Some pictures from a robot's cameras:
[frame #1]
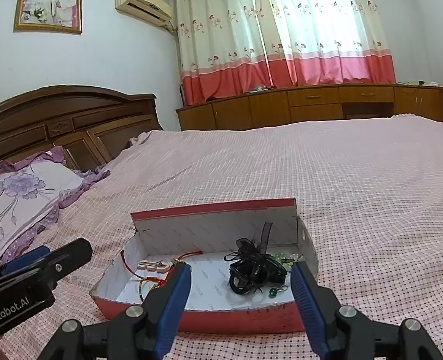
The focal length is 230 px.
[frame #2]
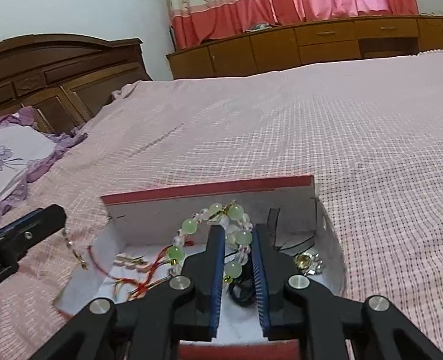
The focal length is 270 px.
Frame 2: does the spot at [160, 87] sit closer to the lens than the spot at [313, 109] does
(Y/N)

N

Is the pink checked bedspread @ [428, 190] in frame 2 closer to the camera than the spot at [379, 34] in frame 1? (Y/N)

Y

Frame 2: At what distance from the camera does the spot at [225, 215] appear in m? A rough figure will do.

0.14

